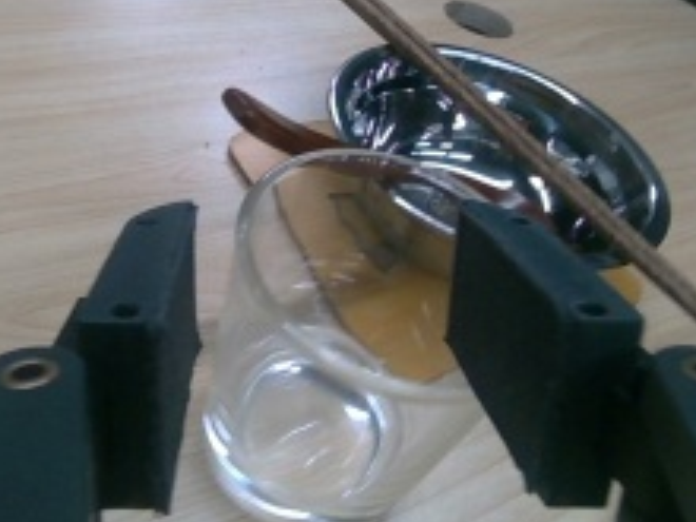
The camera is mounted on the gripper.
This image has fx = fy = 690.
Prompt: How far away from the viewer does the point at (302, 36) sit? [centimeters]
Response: 38.7cm

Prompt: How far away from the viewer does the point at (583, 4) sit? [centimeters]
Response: 54.2cm

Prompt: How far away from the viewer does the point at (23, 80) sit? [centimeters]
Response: 28.9cm

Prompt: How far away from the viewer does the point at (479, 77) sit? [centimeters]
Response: 31.6cm

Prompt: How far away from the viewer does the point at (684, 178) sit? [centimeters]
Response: 39.6cm

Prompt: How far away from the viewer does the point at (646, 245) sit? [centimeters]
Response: 23.8cm

